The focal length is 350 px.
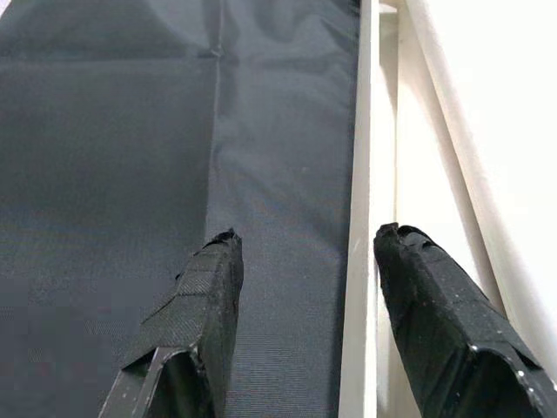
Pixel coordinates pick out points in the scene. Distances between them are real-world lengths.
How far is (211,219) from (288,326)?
5.5 cm

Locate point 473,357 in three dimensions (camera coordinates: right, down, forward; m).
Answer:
(0.031, 0.025, 0.058)

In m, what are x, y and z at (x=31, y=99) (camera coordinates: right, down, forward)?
(-0.128, -0.054, 0.179)

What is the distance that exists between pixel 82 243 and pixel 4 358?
4.5 cm

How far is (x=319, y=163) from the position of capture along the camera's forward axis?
0.17 m

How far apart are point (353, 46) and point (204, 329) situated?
196mm

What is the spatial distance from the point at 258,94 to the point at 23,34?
14.4cm

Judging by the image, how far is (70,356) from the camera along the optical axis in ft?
0.40

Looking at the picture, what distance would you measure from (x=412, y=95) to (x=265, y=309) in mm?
129

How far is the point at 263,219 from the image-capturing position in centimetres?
15.2

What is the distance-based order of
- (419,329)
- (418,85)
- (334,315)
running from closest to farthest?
(419,329)
(334,315)
(418,85)

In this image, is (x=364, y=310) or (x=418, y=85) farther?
(x=418, y=85)

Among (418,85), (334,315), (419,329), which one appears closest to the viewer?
(419,329)

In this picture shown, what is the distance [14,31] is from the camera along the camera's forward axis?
8.08 inches

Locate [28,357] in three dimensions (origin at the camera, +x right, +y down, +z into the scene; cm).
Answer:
(-8.6, 5.1, 11.9)

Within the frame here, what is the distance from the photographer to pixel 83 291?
13.2cm

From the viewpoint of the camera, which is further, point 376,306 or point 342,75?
point 342,75

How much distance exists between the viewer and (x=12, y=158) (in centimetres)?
16.1

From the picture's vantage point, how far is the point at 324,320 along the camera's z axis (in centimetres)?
13.0

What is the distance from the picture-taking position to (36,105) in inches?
6.98

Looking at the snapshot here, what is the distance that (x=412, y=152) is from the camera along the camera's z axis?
0.534 ft

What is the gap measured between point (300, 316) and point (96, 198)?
3.95 inches

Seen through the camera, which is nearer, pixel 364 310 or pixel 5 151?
pixel 364 310
